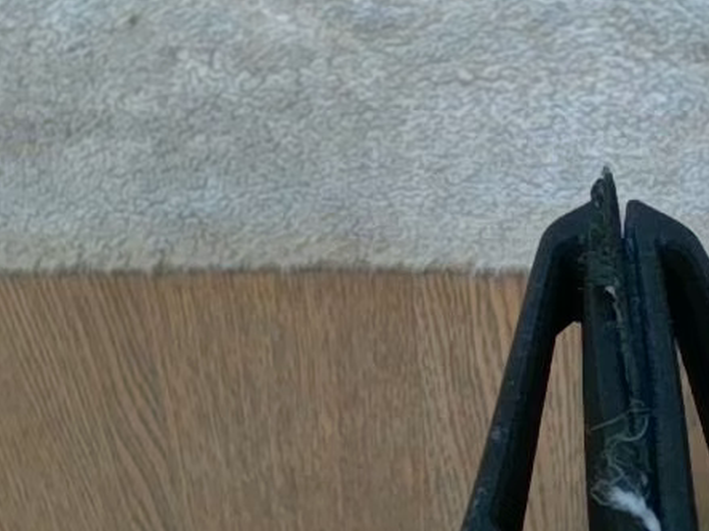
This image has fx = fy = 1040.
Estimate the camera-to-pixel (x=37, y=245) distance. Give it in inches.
19.9 inches
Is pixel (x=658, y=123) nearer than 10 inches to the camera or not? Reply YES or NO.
NO
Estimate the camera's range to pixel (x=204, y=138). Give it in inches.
18.4 inches
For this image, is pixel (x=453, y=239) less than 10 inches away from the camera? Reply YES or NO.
NO
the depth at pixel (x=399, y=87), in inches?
17.4 inches
